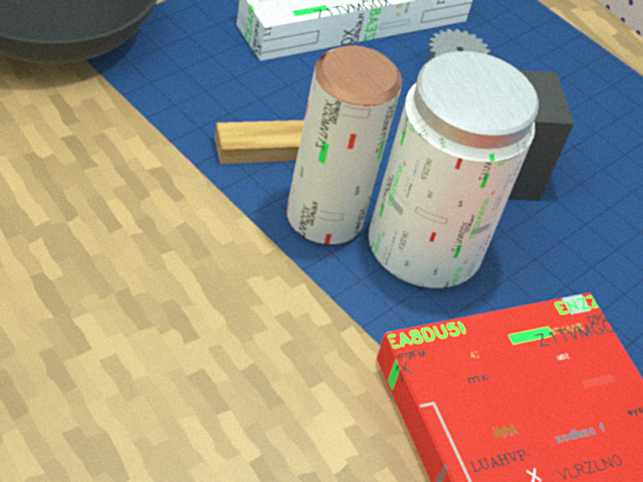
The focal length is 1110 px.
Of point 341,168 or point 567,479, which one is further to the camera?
point 341,168

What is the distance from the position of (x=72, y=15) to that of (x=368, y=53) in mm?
292

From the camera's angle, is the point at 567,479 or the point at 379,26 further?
the point at 379,26

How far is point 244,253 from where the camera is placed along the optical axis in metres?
0.729

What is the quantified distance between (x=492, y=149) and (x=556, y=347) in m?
0.134

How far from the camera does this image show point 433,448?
627 millimetres

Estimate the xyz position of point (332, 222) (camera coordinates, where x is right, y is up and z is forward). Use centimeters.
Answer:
(0.7, 1.2, 72.2)

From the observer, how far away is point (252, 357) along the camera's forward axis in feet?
2.215

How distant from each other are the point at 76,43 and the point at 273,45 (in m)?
0.160

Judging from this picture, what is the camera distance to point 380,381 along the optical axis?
26.72 inches

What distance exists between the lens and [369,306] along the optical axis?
71.6 cm

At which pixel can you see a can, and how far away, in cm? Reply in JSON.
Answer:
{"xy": [342, 143], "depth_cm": 67.0}

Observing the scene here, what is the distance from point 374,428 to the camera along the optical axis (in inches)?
25.82

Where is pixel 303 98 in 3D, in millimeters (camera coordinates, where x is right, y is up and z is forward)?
(-13, 108, 838)

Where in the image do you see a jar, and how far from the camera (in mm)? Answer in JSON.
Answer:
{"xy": [452, 168], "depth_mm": 646}

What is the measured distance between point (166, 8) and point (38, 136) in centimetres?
17.6

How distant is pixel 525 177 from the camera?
0.784m

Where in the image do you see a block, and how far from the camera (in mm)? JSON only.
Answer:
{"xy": [258, 141], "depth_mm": 777}

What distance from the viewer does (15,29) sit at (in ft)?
2.731

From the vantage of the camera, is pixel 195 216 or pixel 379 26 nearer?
pixel 195 216
